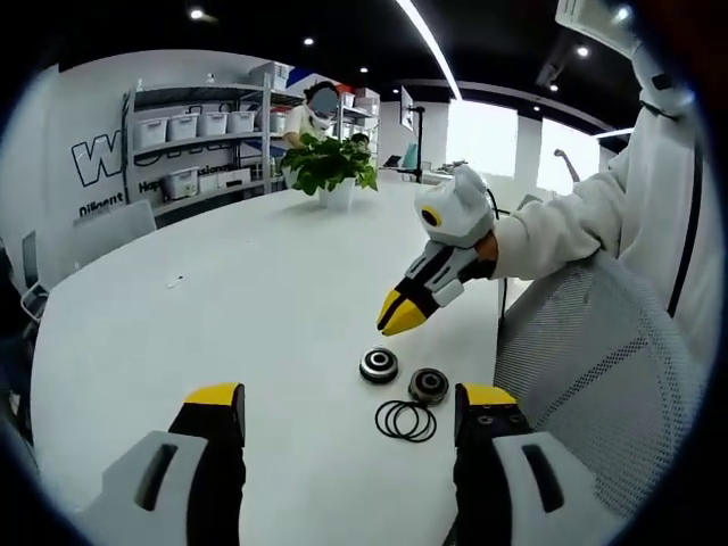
In this picture, how far from the camera is the point at (274, 102)? Answer: about 2455 mm
Note to self: check how much farther the point at (240, 355) is from the camera than the point at (276, 465). Answer: about 114 mm
Going by depth from the camera, is the point at (440, 137) the nearer one relative to the point at (325, 275)? Reply YES or NO. Answer: NO
please estimate depth for the point at (363, 245) Answer: about 599 mm
